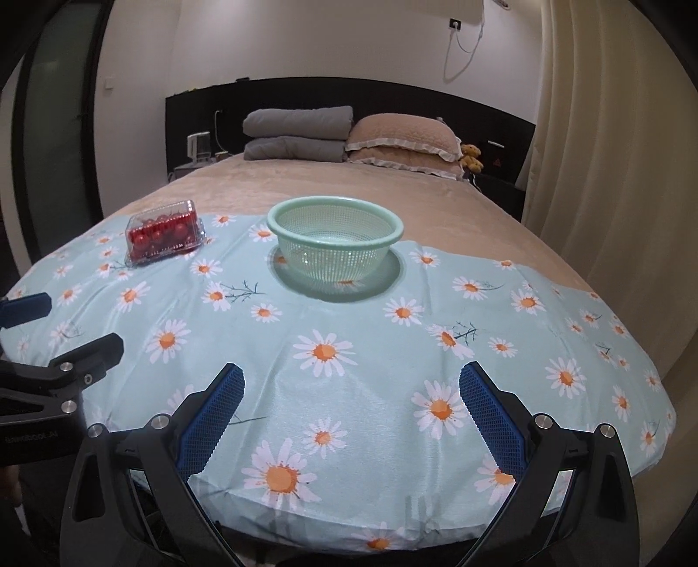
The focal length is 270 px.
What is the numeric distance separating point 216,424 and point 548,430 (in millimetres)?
109

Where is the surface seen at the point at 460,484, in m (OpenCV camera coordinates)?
(0.098, 0.167, 0.172)

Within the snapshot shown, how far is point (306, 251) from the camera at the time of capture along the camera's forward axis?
1.123 ft

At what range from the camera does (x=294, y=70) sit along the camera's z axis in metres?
1.443

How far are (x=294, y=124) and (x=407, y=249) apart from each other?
124.1 centimetres

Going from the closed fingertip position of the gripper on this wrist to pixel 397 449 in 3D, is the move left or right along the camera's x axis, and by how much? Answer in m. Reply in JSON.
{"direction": "right", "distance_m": 0.042}

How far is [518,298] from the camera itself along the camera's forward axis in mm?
380

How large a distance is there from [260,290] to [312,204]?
0.664 feet

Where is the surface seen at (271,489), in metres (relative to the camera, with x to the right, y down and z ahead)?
(-0.061, 0.159, 0.166)

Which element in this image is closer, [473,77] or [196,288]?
[196,288]

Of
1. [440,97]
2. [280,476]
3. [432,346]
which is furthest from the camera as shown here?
[440,97]

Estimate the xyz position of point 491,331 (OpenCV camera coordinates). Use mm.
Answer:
(194, 55, 324)

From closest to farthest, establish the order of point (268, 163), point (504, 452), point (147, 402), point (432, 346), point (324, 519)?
point (504, 452) → point (324, 519) → point (147, 402) → point (432, 346) → point (268, 163)

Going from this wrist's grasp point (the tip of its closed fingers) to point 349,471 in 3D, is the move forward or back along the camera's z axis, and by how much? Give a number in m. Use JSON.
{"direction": "forward", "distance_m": 0.055}

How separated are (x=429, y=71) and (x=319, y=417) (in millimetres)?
2112

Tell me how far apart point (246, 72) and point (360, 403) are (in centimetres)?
229.0

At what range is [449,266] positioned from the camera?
44.6cm

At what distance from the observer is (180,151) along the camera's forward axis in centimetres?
177.6

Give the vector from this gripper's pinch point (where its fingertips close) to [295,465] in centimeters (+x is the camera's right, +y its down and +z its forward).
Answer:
(-4.4, 10.7, 5.5)

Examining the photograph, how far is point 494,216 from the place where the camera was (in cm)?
82.1

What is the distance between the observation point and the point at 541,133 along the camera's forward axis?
1152mm

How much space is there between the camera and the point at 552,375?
0.249 metres

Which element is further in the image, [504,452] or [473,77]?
[473,77]

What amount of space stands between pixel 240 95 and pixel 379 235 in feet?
6.373

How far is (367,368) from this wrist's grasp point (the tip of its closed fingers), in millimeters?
144

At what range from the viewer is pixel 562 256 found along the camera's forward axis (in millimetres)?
1107

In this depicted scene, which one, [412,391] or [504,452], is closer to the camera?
[504,452]
